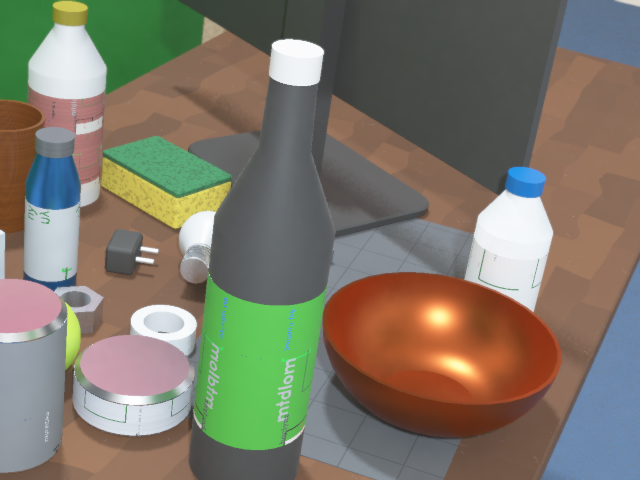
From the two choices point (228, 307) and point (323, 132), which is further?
point (323, 132)

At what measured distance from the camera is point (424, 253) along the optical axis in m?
1.17

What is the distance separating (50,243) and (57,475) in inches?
9.09

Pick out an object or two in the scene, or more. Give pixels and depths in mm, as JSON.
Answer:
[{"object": "plug", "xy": [126, 252], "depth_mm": 1048}, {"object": "bottle", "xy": [52, 211], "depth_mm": 976}]

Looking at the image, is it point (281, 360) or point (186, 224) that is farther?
point (186, 224)

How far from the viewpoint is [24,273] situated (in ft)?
3.33

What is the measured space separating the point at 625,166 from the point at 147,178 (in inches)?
22.78

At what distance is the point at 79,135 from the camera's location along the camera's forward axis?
1122 mm

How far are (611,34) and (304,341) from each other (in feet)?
14.16

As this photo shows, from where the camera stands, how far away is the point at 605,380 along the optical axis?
2.63 m

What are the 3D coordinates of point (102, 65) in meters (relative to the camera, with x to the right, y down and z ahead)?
(-0.196, -0.157, 1.119)

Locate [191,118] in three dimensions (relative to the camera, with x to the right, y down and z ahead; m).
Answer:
(-0.142, -0.135, 1.377)

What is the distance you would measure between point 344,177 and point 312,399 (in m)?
0.38

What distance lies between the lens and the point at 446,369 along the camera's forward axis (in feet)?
3.23

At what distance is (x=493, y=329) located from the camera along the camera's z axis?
991mm

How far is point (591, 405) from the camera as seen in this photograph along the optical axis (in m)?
2.54

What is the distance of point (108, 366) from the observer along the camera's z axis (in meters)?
0.88

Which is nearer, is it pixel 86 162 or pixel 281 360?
pixel 281 360
